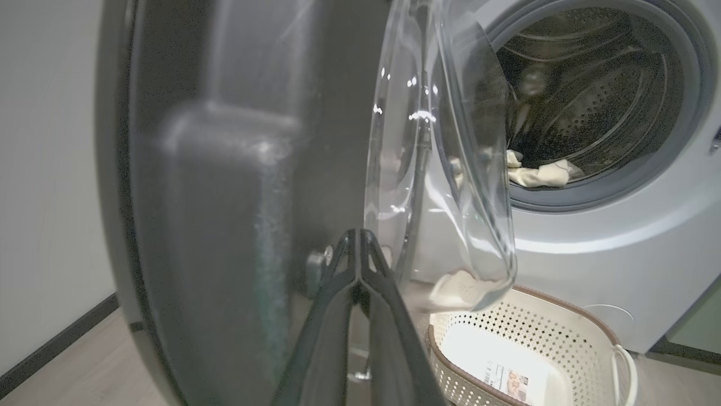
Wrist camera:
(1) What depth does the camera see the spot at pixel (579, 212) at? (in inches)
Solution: 18.1 inches
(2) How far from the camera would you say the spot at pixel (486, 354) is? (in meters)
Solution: 0.572 meters
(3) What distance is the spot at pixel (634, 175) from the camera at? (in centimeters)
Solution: 39.4 centimeters
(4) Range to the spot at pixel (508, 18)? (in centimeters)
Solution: 36.6 centimeters
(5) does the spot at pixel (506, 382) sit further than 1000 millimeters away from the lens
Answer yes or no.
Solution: No
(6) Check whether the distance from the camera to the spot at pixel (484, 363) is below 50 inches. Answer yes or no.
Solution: Yes
